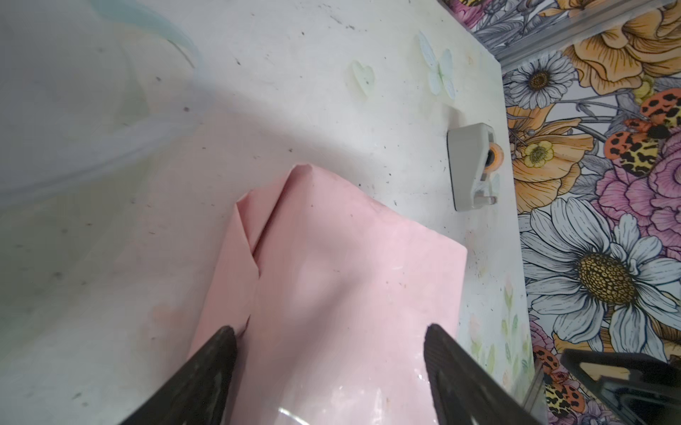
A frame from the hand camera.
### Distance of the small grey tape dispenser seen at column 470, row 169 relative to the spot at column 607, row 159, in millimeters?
431 millimeters.

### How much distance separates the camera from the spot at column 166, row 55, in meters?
0.142 meters.

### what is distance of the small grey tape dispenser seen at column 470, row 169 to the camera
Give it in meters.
0.344 meters.

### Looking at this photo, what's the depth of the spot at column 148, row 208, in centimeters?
13.0 centimeters.

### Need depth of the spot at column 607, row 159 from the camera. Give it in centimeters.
51.5 centimeters.

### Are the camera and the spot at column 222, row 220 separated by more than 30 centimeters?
No.

